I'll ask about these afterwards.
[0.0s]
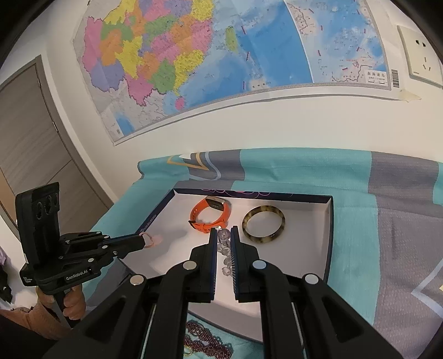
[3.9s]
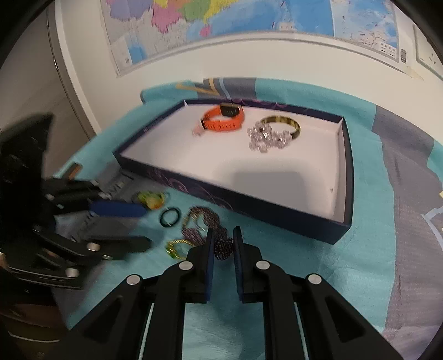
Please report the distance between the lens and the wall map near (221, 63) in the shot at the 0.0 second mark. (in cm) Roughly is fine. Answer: 23
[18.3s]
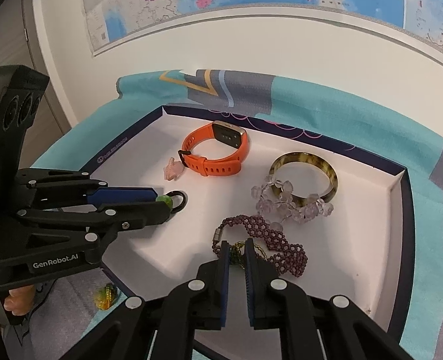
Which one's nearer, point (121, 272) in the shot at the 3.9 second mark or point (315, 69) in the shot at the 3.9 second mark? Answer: point (121, 272) in the shot at the 3.9 second mark
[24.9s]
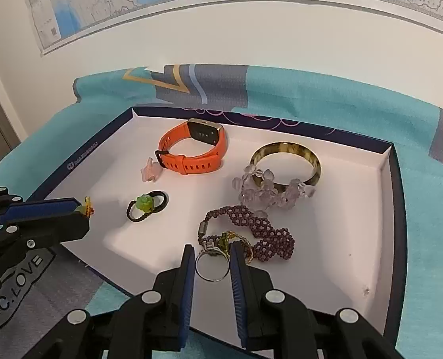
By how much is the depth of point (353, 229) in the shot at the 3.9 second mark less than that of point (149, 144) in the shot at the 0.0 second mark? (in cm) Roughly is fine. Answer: 39
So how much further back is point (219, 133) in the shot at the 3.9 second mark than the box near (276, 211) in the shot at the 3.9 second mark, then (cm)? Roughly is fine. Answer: 12
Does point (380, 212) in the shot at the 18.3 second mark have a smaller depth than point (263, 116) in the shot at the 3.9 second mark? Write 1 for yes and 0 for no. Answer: 1
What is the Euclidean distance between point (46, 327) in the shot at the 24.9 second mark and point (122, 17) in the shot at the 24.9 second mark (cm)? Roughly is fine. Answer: 45
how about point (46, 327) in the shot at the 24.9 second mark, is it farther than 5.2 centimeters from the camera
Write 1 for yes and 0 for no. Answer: 1
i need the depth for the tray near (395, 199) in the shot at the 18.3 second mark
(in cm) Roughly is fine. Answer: 13
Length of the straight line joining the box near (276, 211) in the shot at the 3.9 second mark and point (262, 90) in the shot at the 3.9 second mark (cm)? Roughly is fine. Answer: 29
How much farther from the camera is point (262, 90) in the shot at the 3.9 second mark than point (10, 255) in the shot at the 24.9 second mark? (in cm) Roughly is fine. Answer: 22
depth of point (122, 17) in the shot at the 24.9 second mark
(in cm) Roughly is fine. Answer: 33
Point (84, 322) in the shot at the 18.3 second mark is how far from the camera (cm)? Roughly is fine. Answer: 10
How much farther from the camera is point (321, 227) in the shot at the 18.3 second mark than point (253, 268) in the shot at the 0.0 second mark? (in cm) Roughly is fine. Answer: 6
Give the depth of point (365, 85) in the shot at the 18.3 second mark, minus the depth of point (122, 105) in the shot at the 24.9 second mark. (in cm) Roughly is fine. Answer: -20
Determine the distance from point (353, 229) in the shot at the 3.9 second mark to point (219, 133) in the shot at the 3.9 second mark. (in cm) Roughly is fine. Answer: 21
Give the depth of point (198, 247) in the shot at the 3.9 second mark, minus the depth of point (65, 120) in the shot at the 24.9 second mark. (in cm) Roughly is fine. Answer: -30
